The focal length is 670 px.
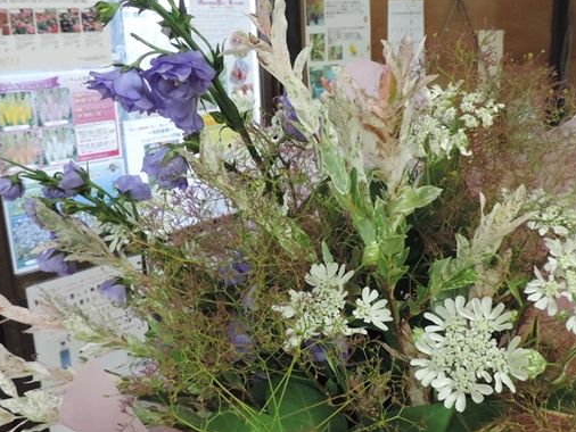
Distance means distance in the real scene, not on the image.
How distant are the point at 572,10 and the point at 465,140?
2855mm

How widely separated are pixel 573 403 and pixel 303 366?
191 mm

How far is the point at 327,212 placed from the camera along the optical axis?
49cm

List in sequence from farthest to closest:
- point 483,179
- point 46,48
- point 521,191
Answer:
point 46,48 > point 483,179 > point 521,191

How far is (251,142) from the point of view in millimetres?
503

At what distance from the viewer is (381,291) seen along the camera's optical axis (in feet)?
1.54

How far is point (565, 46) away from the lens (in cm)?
298

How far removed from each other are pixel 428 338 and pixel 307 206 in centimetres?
13

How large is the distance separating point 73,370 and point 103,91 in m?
0.22

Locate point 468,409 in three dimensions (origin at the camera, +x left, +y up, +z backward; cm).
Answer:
(-13, -14, -48)

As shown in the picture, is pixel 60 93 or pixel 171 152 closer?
pixel 171 152

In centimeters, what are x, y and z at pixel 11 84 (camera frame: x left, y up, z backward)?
(66, 31, -159)

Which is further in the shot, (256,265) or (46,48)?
(46,48)

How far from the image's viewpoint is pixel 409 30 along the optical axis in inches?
95.2

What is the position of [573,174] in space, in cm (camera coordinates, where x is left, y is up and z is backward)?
(-22, 3, -51)

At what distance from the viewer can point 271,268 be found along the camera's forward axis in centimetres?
47

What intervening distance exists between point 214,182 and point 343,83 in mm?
111

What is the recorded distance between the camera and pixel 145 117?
1.87 metres

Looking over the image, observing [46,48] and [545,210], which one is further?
[46,48]

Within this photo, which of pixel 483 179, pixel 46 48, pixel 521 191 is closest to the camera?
pixel 521 191

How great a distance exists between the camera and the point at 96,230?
0.53m

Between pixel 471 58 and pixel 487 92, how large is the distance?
57mm

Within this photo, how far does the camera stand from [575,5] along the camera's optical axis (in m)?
2.95
